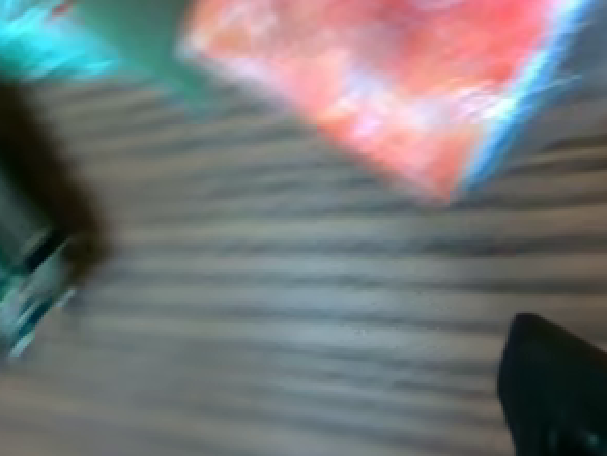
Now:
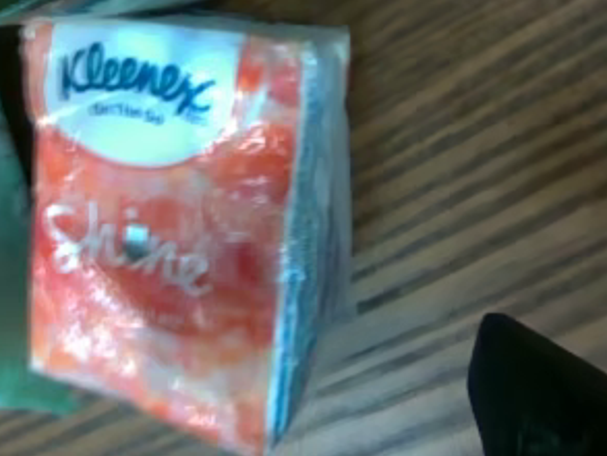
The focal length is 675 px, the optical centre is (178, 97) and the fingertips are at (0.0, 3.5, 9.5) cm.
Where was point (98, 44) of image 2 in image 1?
out of view
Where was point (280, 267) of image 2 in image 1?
out of view
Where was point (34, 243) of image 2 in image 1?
out of view
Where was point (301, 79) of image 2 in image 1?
out of view
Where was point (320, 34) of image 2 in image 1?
out of view
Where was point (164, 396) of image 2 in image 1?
[350, 112]
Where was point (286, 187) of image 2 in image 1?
out of view
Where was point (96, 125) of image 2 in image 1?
out of view
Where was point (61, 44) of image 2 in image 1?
out of view
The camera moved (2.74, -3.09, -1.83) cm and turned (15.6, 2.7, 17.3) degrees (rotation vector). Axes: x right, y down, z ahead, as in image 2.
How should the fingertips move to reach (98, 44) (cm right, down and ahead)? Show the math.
In image 1: out of view, so can't triangulate
Estimated depth ≈ 11.5 cm
Right of the camera = (x - centre x) · depth / focal length = (98 - 178) · 11.5 / 675 = -1.4 cm
Down from the camera = (y - centre y) · depth / focal length = (44 - 97) · 11.5 / 675 = -0.9 cm
From the fingertips = (right, down, depth) - fingertips = (-1.4, -0.9, 11.5) - (0.0, 3.5, 9.5) = (-1.4, -4.4, 2.0) cm
Between the fingers? no
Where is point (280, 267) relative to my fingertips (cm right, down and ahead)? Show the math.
In image 1: out of view, so can't triangulate
Estimated depth ≈ 10.7 cm
Right of the camera = (x - centre x) · depth / focal length = (280 - 178) · 10.7 / 675 = 1.6 cm
Down from the camera = (y - centre y) · depth / focal length = (267 - 97) · 10.7 / 675 = 2.7 cm
From the fingertips = (right, down, depth) - fingertips = (1.6, 2.7, 10.7) - (0.0, 3.5, 9.5) = (1.6, -0.8, 1.2) cm
Between the fingers? maybe
